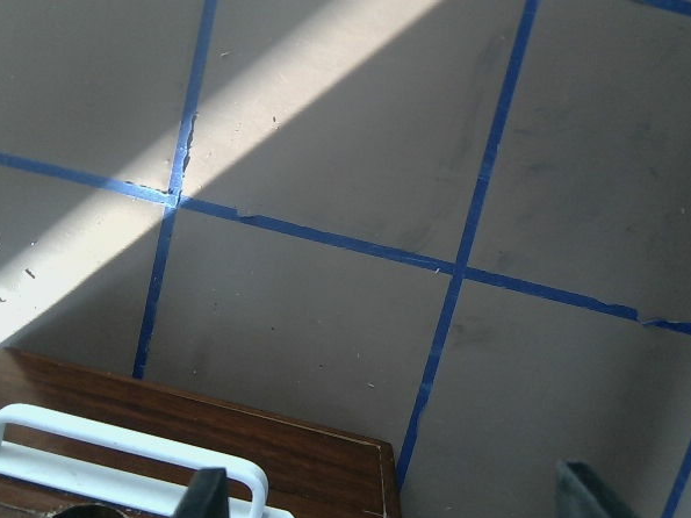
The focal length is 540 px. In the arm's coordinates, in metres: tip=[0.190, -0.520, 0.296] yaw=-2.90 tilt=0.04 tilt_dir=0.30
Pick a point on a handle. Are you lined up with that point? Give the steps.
Handle: at (86, 430)
Going straight down, the gripper lands at: (377, 315)
Error right in the image ≈ -0.167 m
Error up in the image ≈ -0.038 m
Image right, in the arm's axes = (cos(yaw), sin(yaw)) = (cos(-2.90), sin(-2.90)) = (-0.971, -0.239)
Image up, in the arm's axes = (-sin(yaw), cos(yaw)) = (0.239, -0.971)
Move = error right * image right + error up * image up = -0.167 * (-0.971, -0.239) + (-0.038) * (0.239, -0.971) = (0.153, 0.077) m
New position = tip + move = (0.190, -0.520) + (0.153, 0.077) = (0.343, -0.443) m
Distance to move = sqrt(0.153^2 + 0.077^2) = 0.171 m
Lined up (within 0.02 m)? 0.171 >= 0.02, so no
